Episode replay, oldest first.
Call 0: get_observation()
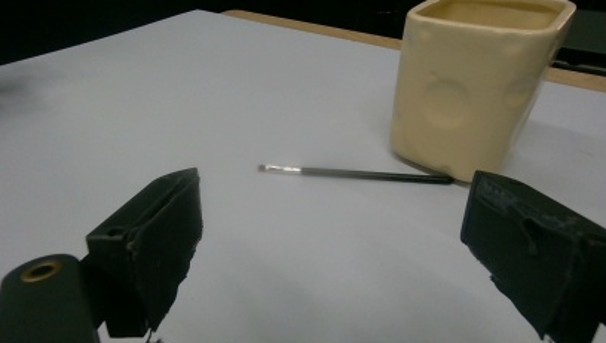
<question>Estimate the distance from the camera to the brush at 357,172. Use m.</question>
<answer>0.256 m</answer>
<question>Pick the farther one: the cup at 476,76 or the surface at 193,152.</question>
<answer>the surface at 193,152</answer>
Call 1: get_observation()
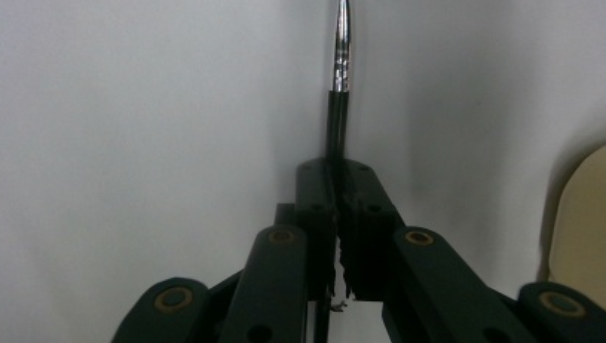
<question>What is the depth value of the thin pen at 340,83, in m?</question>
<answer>0.095 m</answer>
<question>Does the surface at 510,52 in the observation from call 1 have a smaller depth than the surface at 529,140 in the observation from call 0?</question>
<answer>yep</answer>
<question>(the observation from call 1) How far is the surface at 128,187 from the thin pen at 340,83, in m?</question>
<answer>0.075 m</answer>
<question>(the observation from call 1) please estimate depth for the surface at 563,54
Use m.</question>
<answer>0.100 m</answer>
